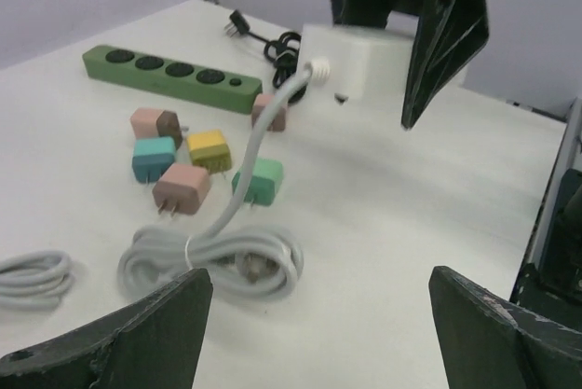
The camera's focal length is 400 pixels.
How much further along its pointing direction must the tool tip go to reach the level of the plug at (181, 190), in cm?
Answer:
about 19.0 cm
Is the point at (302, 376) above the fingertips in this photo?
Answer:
no
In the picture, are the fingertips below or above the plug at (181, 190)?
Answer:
below
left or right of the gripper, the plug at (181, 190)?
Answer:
left
